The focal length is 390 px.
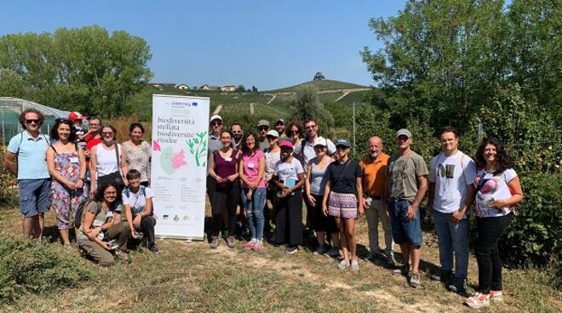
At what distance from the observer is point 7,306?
358 centimetres

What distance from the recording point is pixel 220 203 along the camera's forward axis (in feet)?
18.6

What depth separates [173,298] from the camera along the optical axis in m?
3.81

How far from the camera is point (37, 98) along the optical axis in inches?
1564

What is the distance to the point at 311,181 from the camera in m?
5.24

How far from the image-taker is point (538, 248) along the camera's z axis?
4.50 meters

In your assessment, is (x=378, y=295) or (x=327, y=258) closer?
(x=378, y=295)

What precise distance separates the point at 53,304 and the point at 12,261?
0.62m

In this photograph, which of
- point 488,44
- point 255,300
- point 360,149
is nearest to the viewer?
point 255,300

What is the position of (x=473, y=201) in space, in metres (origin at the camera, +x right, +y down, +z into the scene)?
(1.92, 0.45, 3.91)

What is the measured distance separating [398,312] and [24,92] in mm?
44368

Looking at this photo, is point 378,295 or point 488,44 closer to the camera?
point 378,295

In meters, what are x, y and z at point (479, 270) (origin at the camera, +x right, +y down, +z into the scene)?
(1.95, 1.12, 3.83)

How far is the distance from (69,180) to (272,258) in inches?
111

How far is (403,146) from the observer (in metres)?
4.28

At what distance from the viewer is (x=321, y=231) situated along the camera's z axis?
5.41 metres

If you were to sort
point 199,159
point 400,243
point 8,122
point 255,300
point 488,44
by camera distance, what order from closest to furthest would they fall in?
point 255,300
point 400,243
point 199,159
point 488,44
point 8,122

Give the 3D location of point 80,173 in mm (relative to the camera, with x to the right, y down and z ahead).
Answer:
(-2623, 228, 5121)

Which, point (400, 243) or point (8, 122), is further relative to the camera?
point (8, 122)

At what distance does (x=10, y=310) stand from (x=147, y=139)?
50.8 ft

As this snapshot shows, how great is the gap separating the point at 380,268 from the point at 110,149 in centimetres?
389

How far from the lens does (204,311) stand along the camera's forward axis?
361 cm

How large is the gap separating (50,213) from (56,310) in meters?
4.46
